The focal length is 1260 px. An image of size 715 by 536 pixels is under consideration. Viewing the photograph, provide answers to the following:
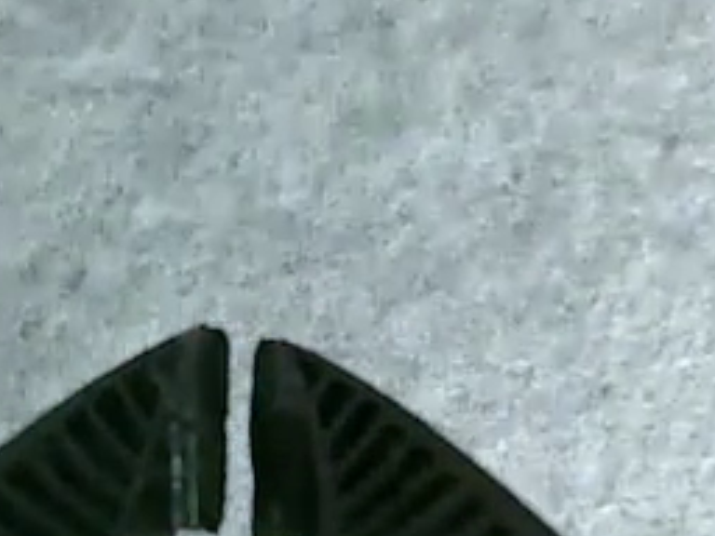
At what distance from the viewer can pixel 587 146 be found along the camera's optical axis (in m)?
0.220

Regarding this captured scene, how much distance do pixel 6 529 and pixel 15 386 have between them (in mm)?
141

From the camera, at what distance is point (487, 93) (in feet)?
0.708

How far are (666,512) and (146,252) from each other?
0.360ft

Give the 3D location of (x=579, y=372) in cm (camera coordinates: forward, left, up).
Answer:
(23.6, -4.1, -1.9)

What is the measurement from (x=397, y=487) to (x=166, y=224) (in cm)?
12.3

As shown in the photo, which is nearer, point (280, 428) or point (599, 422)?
point (280, 428)

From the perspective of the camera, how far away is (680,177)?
0.222 m

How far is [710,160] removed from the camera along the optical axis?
0.221 m

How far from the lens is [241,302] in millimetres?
229

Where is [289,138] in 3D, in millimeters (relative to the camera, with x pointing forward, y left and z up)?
(218, 12, 23)

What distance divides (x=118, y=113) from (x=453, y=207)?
2.41 inches

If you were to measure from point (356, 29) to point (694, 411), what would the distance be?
9.6cm

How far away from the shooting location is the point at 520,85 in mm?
215

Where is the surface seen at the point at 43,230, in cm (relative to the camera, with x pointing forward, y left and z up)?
(22.3, 5.6, 0.7)

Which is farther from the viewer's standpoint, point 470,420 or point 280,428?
point 470,420

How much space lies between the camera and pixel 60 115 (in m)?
0.216

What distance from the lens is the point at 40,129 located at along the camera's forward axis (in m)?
0.217

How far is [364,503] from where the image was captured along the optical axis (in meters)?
0.106

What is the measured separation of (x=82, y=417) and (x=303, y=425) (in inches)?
0.77
